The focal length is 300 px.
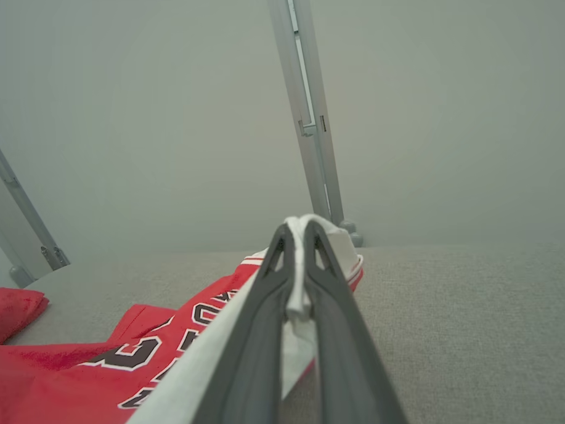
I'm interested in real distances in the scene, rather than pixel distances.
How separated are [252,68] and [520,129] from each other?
1.744ft

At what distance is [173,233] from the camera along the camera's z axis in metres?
0.910

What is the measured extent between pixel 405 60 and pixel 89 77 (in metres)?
0.734

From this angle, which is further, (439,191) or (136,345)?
(439,191)

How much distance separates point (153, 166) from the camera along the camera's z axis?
82.1cm

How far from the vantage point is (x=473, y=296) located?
293 mm

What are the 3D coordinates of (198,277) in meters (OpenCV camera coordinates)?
(-0.120, 0.094, 0.442)

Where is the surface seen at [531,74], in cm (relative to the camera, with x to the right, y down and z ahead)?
(43.3, -23.8, 50.5)

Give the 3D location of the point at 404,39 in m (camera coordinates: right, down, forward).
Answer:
(0.222, -0.313, 0.539)

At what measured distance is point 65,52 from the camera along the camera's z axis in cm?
73.4

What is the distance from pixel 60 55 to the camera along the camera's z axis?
74.2cm

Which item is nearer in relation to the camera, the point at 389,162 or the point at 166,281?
the point at 166,281

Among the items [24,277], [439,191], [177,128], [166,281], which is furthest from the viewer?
[24,277]

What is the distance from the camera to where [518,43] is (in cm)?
49.1

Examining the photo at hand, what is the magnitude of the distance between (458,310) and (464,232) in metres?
0.457

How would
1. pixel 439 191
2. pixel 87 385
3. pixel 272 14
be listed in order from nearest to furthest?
pixel 87 385
pixel 272 14
pixel 439 191

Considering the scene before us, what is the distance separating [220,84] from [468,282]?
1.964ft

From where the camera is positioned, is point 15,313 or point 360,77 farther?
point 360,77

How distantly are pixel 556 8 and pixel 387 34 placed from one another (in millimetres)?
264

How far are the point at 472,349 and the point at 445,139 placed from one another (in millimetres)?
466

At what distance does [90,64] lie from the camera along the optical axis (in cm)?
73.2

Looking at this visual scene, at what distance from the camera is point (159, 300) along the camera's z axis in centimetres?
40.6

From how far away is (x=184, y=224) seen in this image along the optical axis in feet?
2.890
